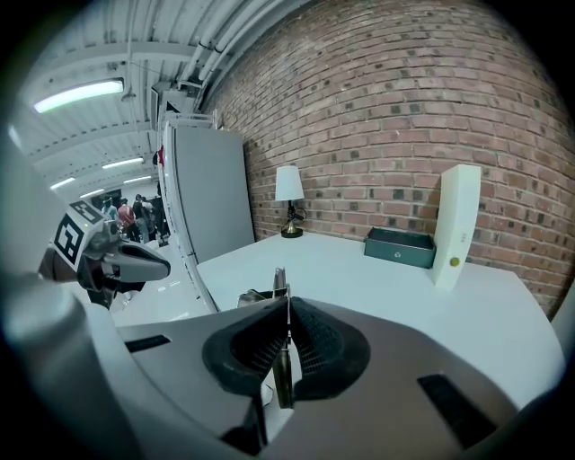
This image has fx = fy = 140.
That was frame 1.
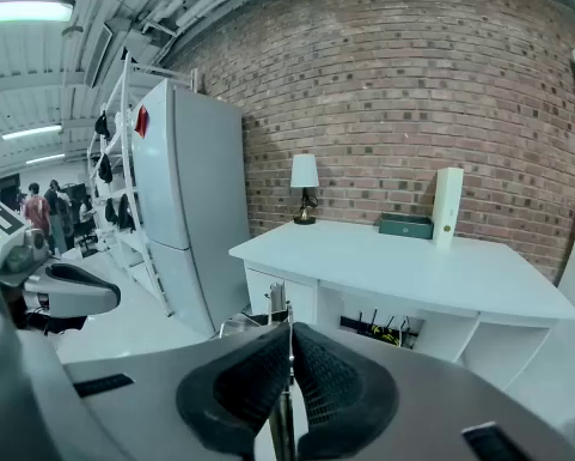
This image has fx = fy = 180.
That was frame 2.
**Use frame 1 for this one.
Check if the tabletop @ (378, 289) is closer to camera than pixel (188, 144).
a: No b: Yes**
b

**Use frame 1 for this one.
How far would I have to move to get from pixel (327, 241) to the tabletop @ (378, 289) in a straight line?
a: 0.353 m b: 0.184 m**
a

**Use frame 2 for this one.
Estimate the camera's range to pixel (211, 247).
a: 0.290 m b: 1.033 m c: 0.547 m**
b

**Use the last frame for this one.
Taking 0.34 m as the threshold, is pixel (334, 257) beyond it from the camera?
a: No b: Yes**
b

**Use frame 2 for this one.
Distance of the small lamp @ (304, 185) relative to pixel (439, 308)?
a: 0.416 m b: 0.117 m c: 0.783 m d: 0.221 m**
c

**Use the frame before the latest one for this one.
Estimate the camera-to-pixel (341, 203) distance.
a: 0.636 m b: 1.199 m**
a

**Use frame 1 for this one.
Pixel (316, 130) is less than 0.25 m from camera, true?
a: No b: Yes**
a

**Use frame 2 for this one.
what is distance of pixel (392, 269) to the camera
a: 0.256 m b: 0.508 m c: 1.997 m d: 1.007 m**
b

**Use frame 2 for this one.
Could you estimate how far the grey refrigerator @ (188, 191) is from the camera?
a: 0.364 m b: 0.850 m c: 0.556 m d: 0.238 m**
b

